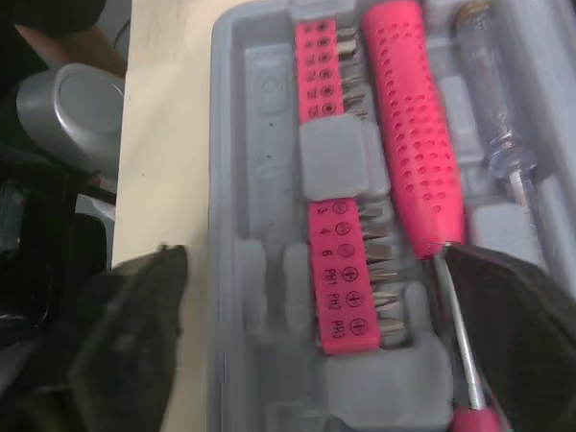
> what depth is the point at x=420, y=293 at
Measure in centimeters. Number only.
11.6
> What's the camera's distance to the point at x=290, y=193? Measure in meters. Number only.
0.139
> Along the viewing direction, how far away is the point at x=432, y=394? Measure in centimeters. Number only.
9.9
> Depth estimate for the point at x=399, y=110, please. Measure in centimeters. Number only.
13.2
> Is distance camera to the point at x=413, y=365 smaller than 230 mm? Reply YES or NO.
YES.
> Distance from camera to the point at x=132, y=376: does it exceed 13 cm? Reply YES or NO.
NO.
